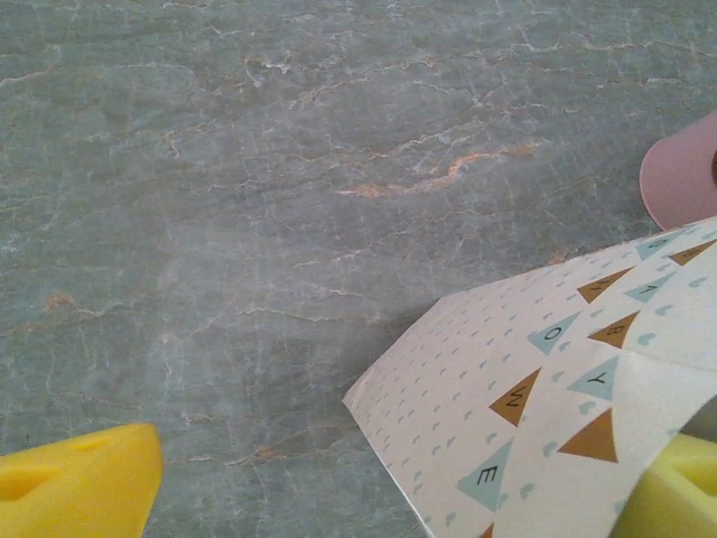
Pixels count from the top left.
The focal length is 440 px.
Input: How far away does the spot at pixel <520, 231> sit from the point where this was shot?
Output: about 36.4 cm
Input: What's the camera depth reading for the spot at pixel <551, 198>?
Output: about 37.3 cm
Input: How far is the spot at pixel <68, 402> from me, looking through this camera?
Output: about 29.7 cm
